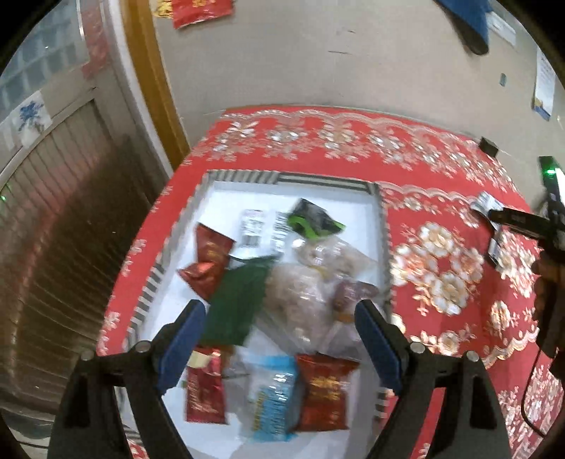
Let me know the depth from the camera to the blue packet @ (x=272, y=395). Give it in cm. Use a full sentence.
From where the picture was taken, the blue packet @ (x=272, y=395) is about 13 centimetres away.
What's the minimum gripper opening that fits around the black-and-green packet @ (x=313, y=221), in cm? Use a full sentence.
To grasp the black-and-green packet @ (x=313, y=221), the gripper must open about 5 centimetres.
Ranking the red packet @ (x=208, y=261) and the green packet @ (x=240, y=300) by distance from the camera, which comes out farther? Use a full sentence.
Of the red packet @ (x=208, y=261) and the green packet @ (x=240, y=300), the camera is farther from the red packet.
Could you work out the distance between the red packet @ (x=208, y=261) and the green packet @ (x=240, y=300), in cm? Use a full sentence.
The 3D distance between the red packet @ (x=208, y=261) and the green packet @ (x=240, y=300) comes to 5 centimetres.
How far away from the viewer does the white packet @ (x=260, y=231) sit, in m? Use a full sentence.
In this image, the depth of the white packet @ (x=260, y=231) is roughly 0.22 metres.
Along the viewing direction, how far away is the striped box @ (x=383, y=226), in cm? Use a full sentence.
The distance from the camera to the striped box @ (x=383, y=226) is 21 centimetres.
